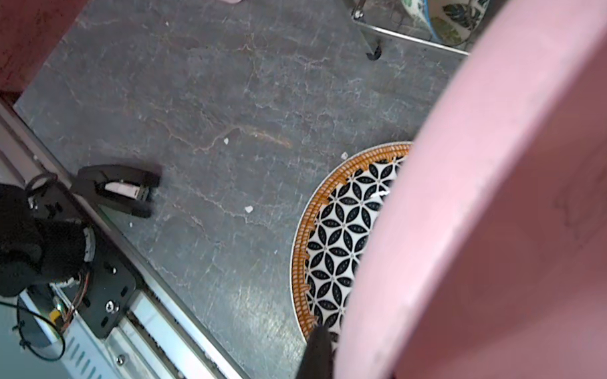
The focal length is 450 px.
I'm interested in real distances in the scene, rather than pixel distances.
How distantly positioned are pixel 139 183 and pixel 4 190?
12.3cm

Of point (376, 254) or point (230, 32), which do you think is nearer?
point (376, 254)

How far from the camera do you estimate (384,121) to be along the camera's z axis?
0.452 metres

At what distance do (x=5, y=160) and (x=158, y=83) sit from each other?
9.98 inches

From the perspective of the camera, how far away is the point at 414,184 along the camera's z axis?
0.062m

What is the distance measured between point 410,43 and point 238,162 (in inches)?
8.84

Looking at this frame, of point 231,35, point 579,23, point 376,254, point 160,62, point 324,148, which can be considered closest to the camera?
point 579,23

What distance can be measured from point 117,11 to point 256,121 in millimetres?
291

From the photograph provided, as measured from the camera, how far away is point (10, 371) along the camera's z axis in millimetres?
585

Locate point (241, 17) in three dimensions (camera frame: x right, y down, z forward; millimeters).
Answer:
(-76, -202, 542)

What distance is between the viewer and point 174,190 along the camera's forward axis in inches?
21.26

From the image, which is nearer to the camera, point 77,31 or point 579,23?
point 579,23

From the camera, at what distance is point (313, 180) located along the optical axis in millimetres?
474

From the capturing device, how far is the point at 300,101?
49.3 centimetres

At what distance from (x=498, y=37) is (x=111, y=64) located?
2.108ft

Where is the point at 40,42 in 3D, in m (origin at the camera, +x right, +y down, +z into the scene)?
(-0.410, -0.220, 0.710)

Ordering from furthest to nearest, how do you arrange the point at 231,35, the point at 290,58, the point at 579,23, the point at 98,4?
the point at 98,4 > the point at 231,35 > the point at 290,58 > the point at 579,23

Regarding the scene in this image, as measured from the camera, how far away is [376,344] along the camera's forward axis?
0.066 metres

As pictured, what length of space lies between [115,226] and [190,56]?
20.9 centimetres

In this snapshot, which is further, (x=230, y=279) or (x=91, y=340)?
(x=91, y=340)

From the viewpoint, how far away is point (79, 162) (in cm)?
60.2

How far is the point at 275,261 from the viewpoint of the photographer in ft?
1.570

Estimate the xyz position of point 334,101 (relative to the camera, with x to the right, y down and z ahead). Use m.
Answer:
(0.034, -0.091, 0.477)
